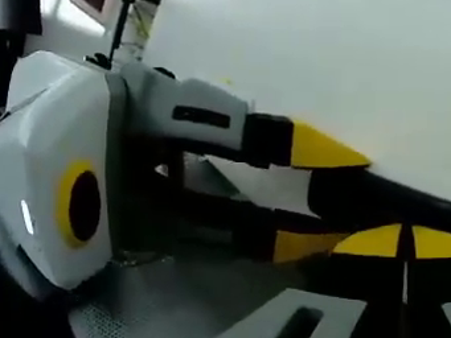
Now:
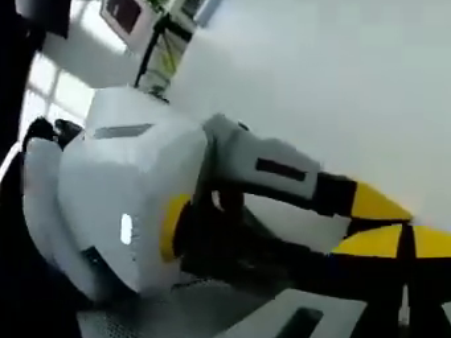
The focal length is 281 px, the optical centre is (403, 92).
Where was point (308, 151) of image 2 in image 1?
[272, 100]
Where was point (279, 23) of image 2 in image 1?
out of view
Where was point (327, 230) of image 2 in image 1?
[295, 187]
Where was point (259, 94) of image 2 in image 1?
[223, 46]
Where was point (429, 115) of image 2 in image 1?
[397, 47]
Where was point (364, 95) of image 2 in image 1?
[326, 31]
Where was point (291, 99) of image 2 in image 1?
[253, 46]
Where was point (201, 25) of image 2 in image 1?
out of view
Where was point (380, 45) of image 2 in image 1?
out of view
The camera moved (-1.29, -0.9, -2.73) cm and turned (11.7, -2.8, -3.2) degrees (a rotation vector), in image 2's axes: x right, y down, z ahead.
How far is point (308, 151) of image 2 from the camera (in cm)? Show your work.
Same point in image 1: (272, 100)
Lens distortion: too large to triangulate
Depth ≈ 23.6 cm
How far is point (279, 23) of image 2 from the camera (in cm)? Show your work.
Same point in image 1: out of view, so can't triangulate
Depth ≈ 35.4 cm
